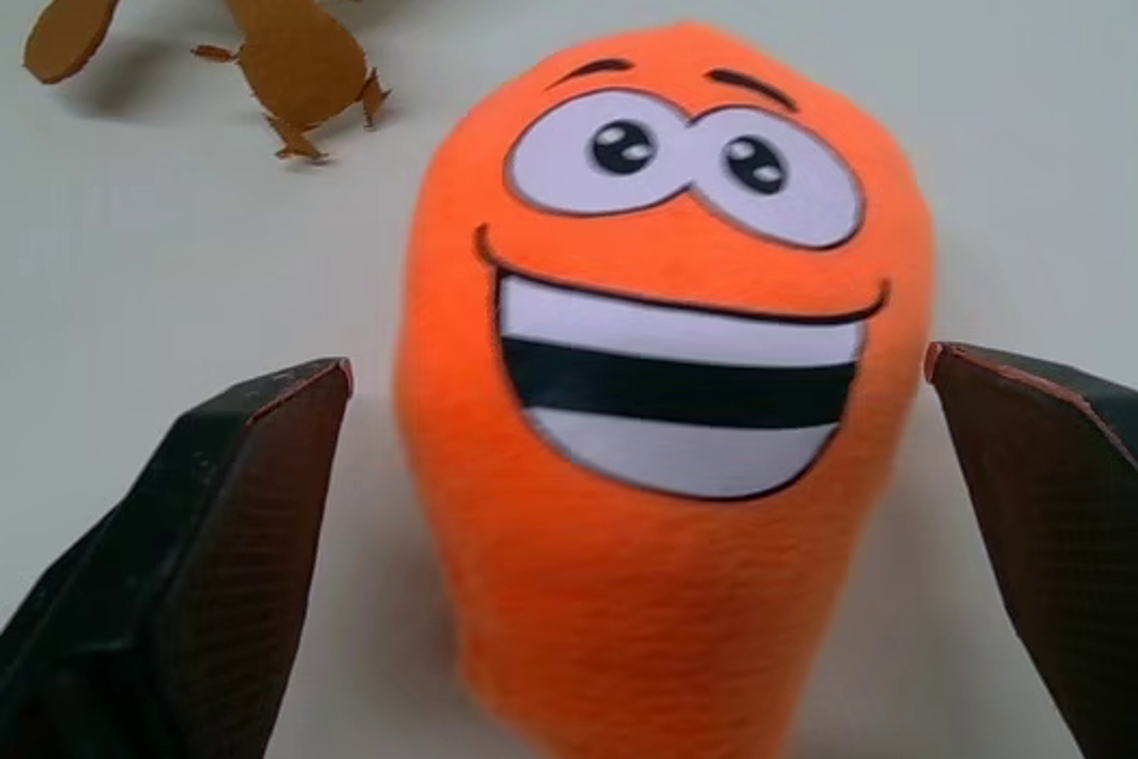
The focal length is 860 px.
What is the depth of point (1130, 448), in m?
0.07
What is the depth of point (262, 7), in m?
0.14
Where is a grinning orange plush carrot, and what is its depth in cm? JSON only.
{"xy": [665, 327], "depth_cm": 8.8}
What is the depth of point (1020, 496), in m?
0.08
